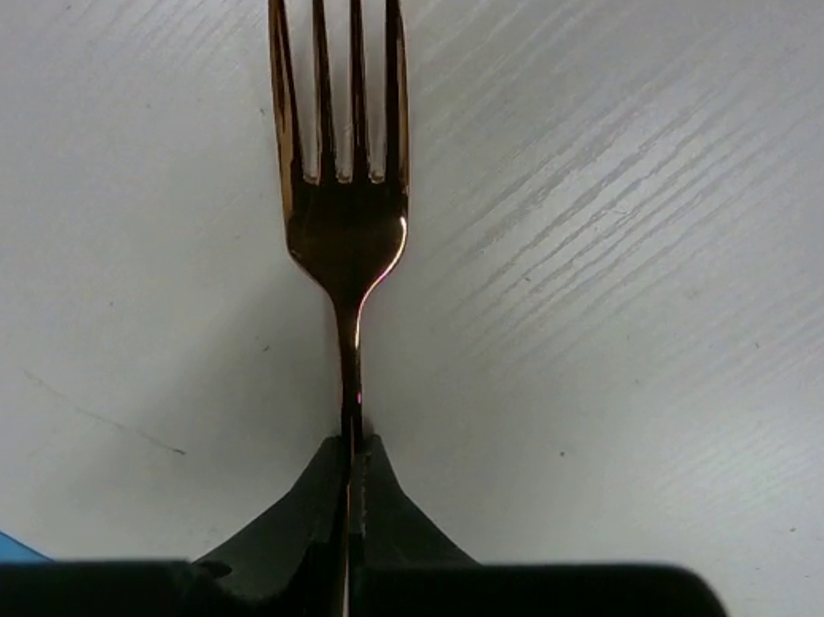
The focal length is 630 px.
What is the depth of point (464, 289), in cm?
13.5
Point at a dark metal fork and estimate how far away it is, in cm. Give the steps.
Position in the image: (346, 221)
Opposite edges: (284, 220), (406, 215)
Apparent size = sqrt((406 - 284)^2 + (220 - 215)^2) = 122 px
True size ≈ 2.4 cm
Distance from the camera = focal length * true size / apparent size = 630 * 2.4 / 122 = 12.4 cm
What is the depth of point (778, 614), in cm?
19.9
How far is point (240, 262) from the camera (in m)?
0.129
